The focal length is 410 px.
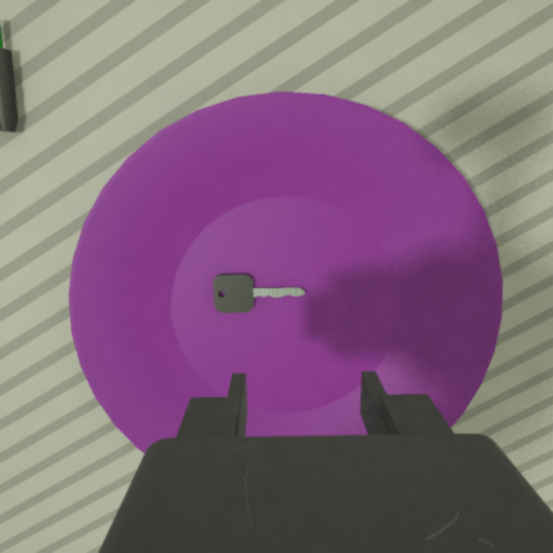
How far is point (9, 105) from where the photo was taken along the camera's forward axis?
0.684ft

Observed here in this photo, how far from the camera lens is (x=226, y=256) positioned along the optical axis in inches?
9.24

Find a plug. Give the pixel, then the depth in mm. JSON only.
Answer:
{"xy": [7, 91], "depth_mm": 207}

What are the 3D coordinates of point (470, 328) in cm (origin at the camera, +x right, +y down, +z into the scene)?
(11.0, 2.9, 23.2)

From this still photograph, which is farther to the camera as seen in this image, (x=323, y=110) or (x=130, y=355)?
(x=130, y=355)

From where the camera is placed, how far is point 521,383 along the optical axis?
263mm

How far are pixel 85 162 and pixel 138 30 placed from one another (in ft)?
0.24

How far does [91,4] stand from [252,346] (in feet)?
0.65

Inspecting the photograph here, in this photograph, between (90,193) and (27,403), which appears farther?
(27,403)

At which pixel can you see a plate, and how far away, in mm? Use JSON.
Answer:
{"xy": [283, 224], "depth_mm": 231}

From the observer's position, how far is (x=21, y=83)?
0.21 metres

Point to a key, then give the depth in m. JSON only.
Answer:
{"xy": [244, 292], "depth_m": 0.237}

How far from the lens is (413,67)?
0.703 feet

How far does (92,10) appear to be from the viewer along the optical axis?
206 millimetres

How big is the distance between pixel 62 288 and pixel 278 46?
181 millimetres

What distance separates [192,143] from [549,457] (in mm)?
303

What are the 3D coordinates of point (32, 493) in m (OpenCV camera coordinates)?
(-0.166, 0.147, 0.280)

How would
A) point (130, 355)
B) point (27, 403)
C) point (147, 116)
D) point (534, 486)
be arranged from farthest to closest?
1. point (534, 486)
2. point (27, 403)
3. point (130, 355)
4. point (147, 116)

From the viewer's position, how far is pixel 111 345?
23.4cm

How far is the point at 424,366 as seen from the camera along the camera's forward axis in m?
0.25
